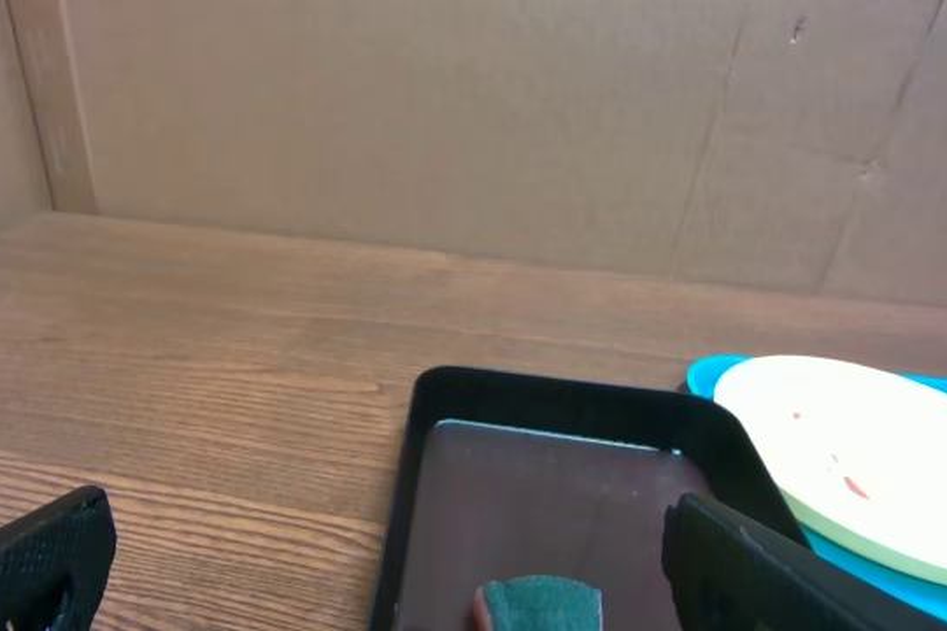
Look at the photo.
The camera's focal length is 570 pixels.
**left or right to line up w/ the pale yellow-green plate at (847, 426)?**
right

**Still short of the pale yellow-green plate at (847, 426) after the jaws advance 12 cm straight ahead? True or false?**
true

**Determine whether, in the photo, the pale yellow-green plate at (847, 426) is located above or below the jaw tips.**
above

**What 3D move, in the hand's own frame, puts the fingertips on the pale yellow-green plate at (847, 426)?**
30.5 cm to the right, then 15.9 cm down, then 23.5 cm forward

